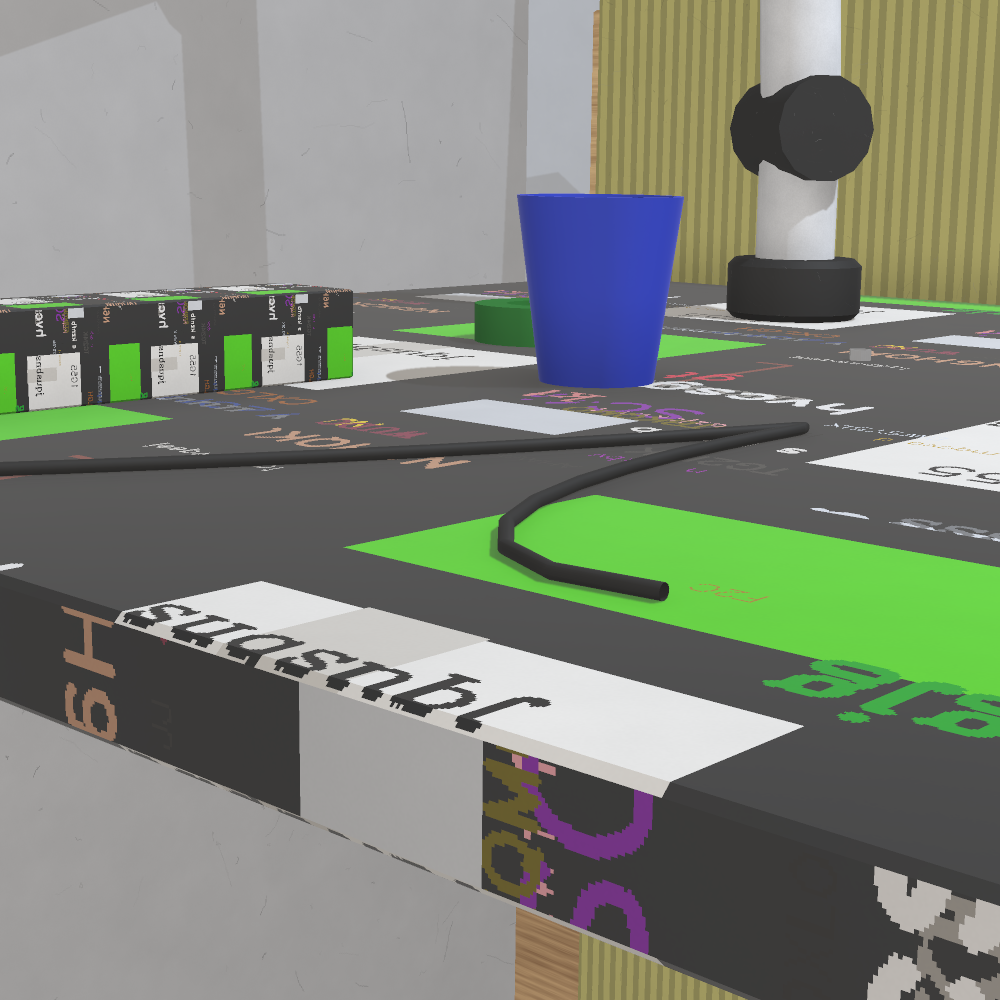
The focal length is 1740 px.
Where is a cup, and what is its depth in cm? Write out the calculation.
Location: (598, 284)
Opposite edges: (600, 194), (600, 387)
Size in the image = 387 − 194 = 193 px
True size ≈ 7.8 cm
Depth = focal length × true size ÷ size in the image = 1740 × 7.8 ÷ 193 = 70.3 cm
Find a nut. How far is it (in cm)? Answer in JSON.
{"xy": [860, 354], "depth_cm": 80.8}
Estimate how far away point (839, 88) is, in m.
0.977
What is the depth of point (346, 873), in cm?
137.5
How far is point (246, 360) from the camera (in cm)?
68.9
